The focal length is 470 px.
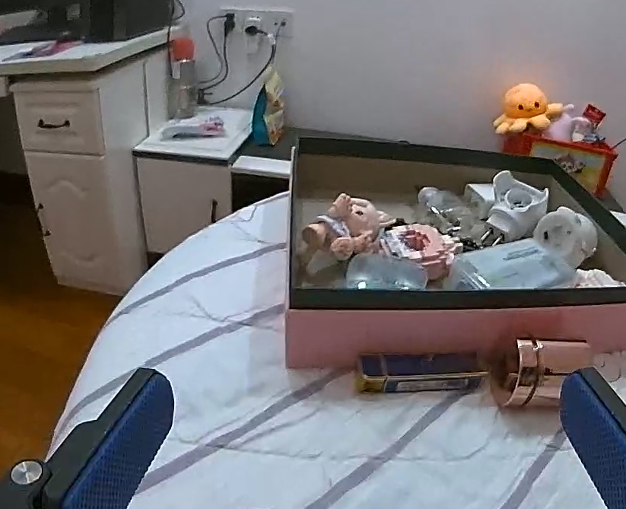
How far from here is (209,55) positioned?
143.8cm

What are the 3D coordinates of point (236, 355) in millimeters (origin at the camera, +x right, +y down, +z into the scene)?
(-48, 62, 281)

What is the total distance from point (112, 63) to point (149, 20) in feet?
0.85

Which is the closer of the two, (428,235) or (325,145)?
(428,235)

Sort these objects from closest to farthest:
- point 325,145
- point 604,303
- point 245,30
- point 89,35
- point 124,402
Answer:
1. point 124,402
2. point 604,303
3. point 325,145
4. point 89,35
5. point 245,30

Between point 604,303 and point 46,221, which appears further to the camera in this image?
point 46,221

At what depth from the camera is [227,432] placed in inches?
9.20

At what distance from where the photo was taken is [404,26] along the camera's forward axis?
1307 millimetres

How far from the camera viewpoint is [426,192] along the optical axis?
425 mm

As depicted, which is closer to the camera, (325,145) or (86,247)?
(325,145)

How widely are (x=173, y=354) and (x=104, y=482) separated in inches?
8.08

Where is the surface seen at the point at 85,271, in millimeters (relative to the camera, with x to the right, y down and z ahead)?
(-714, 59, 1349)

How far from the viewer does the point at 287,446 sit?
0.23 metres

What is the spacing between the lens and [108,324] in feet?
0.98

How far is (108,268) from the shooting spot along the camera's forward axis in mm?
1328

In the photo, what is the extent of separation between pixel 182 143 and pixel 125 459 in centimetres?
128.7

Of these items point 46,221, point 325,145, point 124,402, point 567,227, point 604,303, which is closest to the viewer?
point 124,402

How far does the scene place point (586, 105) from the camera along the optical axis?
4.328ft

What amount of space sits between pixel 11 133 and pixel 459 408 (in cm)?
215.0

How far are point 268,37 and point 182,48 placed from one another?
10.87 inches

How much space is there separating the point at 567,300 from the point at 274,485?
0.20 meters

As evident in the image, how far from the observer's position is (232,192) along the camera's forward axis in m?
1.30

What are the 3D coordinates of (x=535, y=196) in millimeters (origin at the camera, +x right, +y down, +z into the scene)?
(203, -52, 392)
